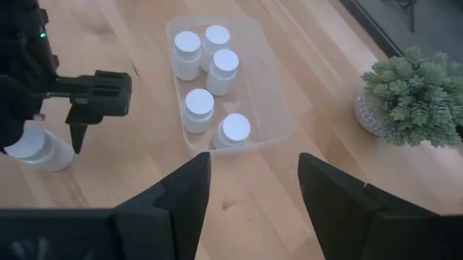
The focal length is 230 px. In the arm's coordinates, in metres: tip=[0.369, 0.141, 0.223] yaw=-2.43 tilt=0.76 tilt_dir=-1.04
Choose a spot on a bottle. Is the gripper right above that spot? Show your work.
Bottle: at (226, 61)
Spot straight below the gripper: (209, 205)
Gap right in the image ≈ 0.010 m
Gap up in the image ≈ 0.187 m
Image right, in the arm's axes = (cos(yaw), sin(yaw)) = (cos(-2.43), sin(-2.43)) = (-0.757, -0.653)
Image up, in the arm's axes = (-sin(yaw), cos(yaw)) = (0.653, -0.757)
Move = gap right * image right + gap up * image up = 0.010 * (-0.757, -0.653) + 0.187 * (0.653, -0.757) = (0.115, -0.148) m
Target = tip + move = (0.369, 0.141) + (0.115, -0.148) = (0.484, -0.007) m
Length of the move = sqrt(0.115^2 + (-0.148)^2) = 0.187 m
Lined up (within 0.02 m)? 0.187 >= 0.02, so no
